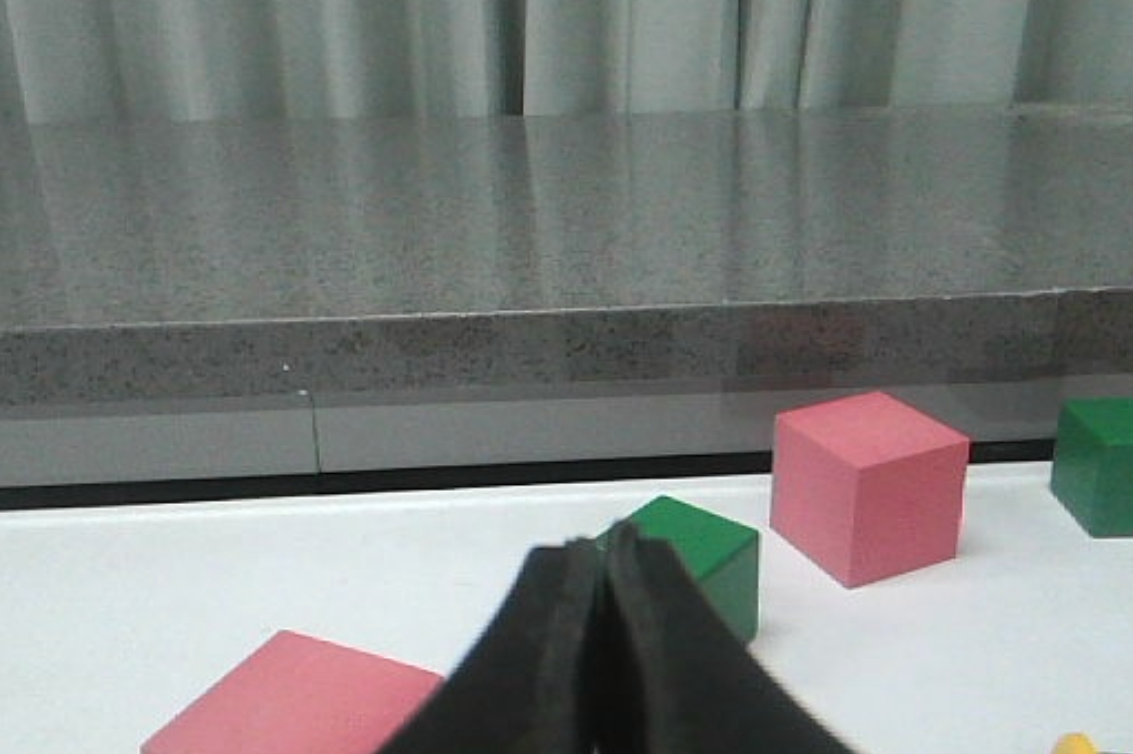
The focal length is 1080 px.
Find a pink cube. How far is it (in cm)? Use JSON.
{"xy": [870, 471], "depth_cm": 45.0}
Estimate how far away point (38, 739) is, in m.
0.392
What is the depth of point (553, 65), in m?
1.123
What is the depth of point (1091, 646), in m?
0.431
